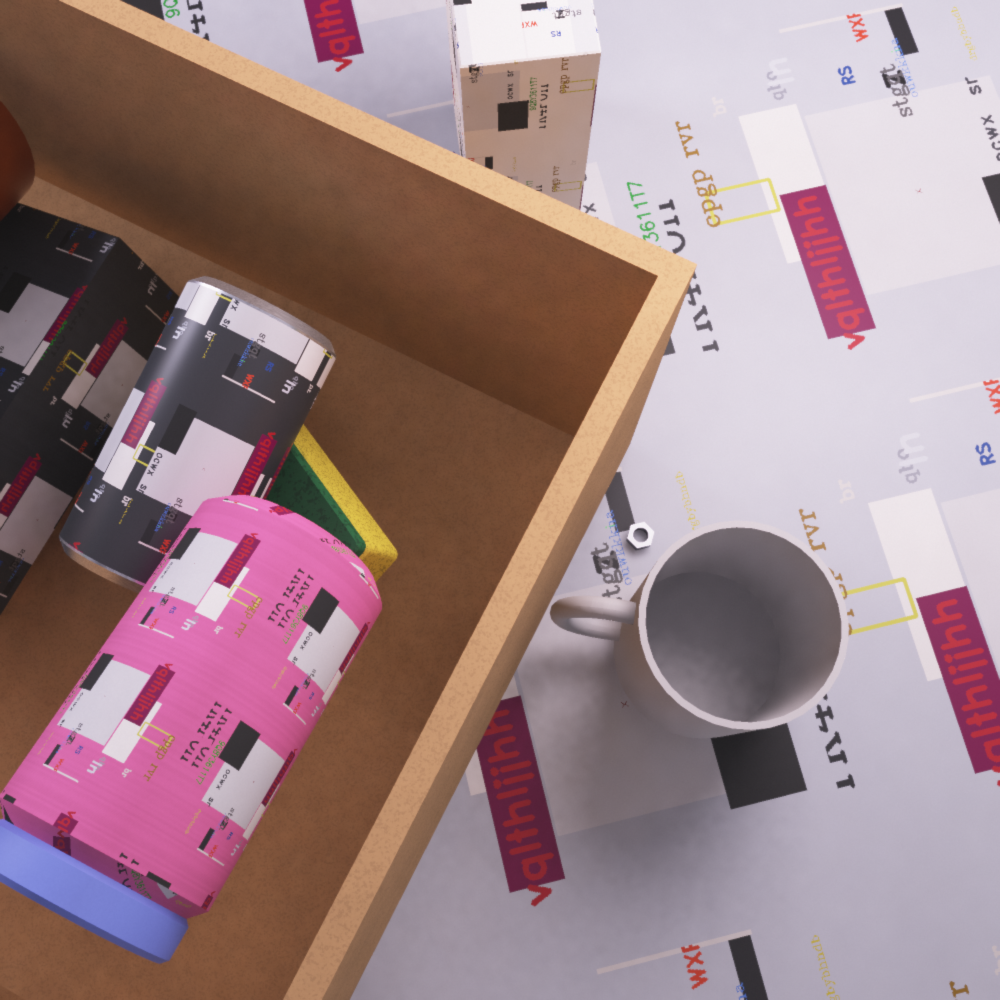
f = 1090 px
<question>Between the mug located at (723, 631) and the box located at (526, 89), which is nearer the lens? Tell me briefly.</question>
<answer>The box, I think.</answer>
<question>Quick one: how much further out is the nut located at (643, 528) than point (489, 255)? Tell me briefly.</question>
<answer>Something like 14.5 cm.</answer>
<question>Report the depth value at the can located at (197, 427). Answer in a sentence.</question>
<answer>The camera is 41.4 cm from the can located at (197, 427).</answer>
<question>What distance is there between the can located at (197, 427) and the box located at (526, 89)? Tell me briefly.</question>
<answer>Somewhere around 22.0 cm.</answer>
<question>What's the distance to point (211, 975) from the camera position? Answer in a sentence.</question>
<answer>The camera is 53.4 cm from point (211, 975).</answer>
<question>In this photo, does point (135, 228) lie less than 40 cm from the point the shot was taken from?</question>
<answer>nope</answer>
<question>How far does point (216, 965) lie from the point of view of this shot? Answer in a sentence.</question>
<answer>Its depth is about 53.5 cm.</answer>
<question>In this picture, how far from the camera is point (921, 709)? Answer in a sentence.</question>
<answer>I'd say 56.7 cm.</answer>
